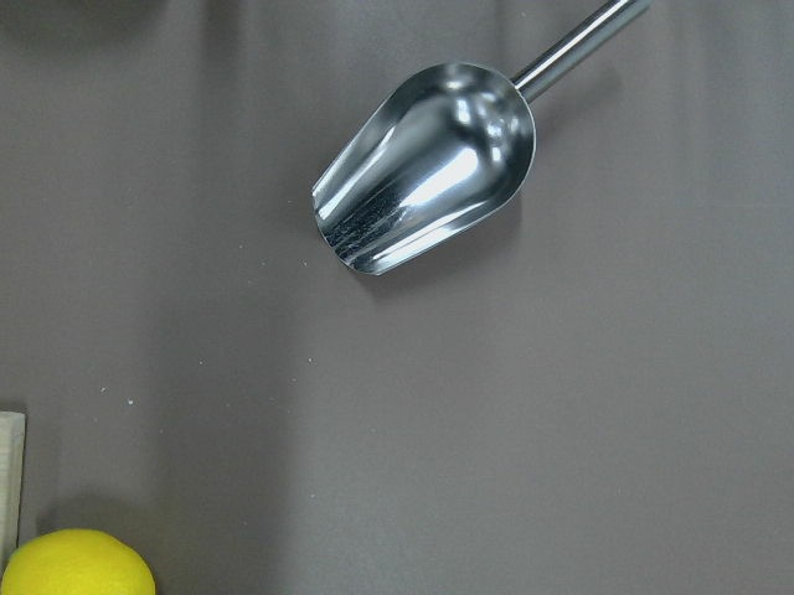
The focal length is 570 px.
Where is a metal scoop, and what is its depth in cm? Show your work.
Pixel: (429, 167)
Endpoints: (432, 67), (531, 166)
Size in the image = sqrt((531 - 432)^2 + (166 - 67)^2) = 140 px
True size ≈ 8.5 cm
Distance = focal length * true size / size in the image = 570 * 8.5 / 140 = 34.6 cm
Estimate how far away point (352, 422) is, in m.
0.376
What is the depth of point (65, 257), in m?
0.378
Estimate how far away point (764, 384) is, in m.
0.382
